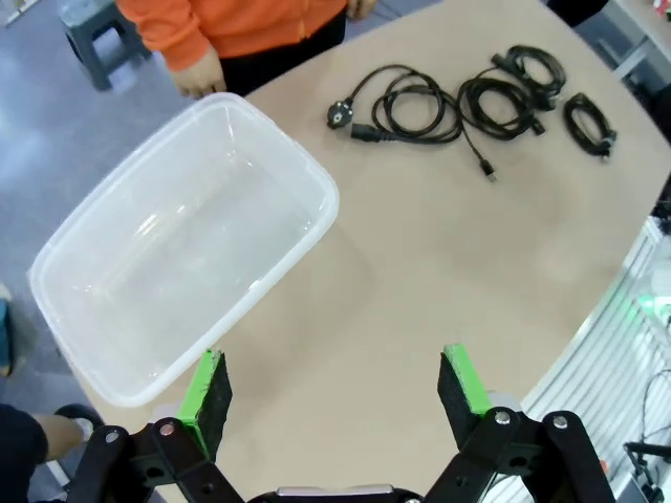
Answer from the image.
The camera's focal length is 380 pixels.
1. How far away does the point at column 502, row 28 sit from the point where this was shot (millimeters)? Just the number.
631
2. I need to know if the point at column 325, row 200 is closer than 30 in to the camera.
Yes.
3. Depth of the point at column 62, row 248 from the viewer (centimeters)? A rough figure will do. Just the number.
35
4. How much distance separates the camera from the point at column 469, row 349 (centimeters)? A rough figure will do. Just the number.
48
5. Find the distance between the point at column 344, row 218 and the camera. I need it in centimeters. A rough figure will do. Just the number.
50
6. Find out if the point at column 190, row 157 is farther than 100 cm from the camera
No.
